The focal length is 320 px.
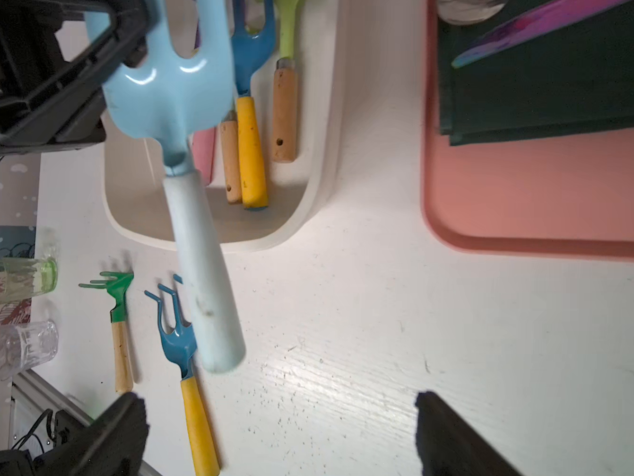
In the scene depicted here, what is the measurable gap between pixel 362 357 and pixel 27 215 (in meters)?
0.734

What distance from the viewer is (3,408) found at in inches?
23.47

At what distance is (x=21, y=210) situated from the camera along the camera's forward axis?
23.08 inches

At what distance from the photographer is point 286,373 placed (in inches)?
12.58

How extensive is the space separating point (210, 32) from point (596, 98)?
225 mm

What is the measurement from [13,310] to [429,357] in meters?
0.795

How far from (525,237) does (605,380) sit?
0.294 ft

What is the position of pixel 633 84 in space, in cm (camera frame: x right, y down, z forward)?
(17.8, -8.2, 20.5)

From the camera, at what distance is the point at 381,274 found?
0.916 feet

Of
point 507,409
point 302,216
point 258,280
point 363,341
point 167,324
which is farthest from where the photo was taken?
point 167,324

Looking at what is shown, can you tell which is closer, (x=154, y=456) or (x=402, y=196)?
(x=402, y=196)

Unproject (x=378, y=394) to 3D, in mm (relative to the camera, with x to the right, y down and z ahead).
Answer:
(50, 122, 281)

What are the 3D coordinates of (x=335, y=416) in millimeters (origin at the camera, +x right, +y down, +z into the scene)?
(15, 150, 298)

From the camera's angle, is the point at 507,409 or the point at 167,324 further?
the point at 167,324

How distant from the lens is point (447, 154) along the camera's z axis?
0.832 ft

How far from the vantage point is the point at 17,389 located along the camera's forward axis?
1.945ft

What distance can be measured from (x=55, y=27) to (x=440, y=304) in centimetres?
28.1

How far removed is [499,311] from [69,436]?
2.102 ft

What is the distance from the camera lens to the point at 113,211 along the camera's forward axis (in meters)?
0.325

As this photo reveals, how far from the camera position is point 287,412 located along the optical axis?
0.319 m

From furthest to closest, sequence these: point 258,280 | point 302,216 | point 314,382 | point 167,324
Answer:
1. point 167,324
2. point 258,280
3. point 314,382
4. point 302,216

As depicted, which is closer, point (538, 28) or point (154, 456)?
point (538, 28)

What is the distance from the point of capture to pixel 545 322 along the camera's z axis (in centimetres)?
23.5
